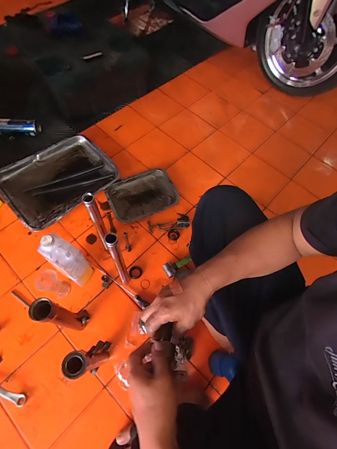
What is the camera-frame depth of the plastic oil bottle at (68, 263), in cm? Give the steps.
Edge pixels: (40, 238), (91, 275)
Actual size parallel to the image plane: about 17.4 cm
Size in pixels = sqrt((91 - 40)^2 + (275 - 238)^2) = 63 px
Focal length: about 240 px
Depth = focal length * actual size / size in pixels = 240 * 17.4 / 63 = 66.3 cm
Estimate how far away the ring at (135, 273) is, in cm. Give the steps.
Edge pixels: (128, 272), (142, 272)
Actual size parallel to the image plane: about 4.5 cm
Size in pixels = 142 - 128 = 14 px
Depth = focal length * actual size / size in pixels = 240 * 4.5 / 14 = 77.1 cm
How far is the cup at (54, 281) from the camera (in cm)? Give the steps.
Edge pixels: (35, 277), (70, 290)
Actual size parallel to the image plane: about 10.6 cm
Size in pixels = sqrt((70 - 35)^2 + (290 - 277)^2) = 37 px
Depth = focal length * actual size / size in pixels = 240 * 10.6 / 37 = 68.8 cm
